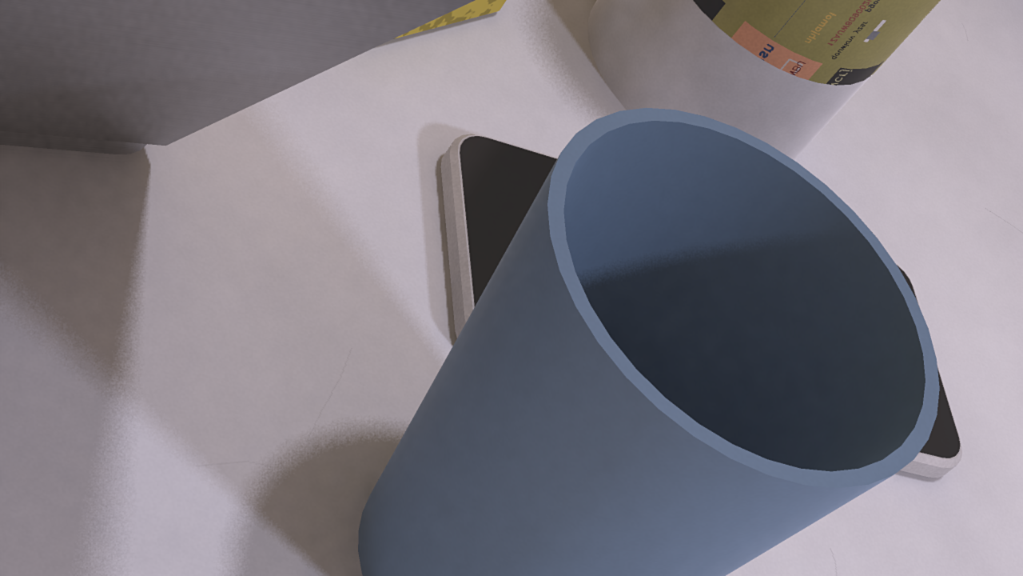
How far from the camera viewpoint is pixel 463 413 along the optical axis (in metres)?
0.293

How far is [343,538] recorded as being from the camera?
0.338 metres

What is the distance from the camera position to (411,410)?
1.207 ft

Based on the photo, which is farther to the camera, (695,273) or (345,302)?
(345,302)

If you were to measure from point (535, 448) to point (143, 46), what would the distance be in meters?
0.096

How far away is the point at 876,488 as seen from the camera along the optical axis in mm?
428

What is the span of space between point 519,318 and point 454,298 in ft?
0.387

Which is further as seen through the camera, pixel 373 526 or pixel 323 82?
pixel 323 82

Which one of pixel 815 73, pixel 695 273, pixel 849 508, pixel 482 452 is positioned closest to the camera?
pixel 482 452

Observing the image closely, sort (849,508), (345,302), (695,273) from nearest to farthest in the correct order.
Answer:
1. (695,273)
2. (345,302)
3. (849,508)

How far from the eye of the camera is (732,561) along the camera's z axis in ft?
0.943

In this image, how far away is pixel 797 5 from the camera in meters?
0.434

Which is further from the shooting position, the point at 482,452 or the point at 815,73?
the point at 815,73

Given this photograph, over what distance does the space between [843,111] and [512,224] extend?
16.6cm

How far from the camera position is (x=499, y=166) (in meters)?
0.419

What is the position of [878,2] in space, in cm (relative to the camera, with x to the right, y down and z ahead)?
(9.5, -7.4, 43.2)

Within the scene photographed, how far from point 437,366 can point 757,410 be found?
0.084 meters

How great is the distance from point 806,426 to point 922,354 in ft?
0.097

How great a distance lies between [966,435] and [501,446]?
21.7 centimetres

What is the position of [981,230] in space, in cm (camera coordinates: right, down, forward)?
(14.8, -1.8, 52.7)

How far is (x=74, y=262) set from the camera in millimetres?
347

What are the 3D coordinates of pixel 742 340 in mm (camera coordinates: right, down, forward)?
(45, 10, 328)

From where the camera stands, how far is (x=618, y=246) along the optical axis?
12.70 inches
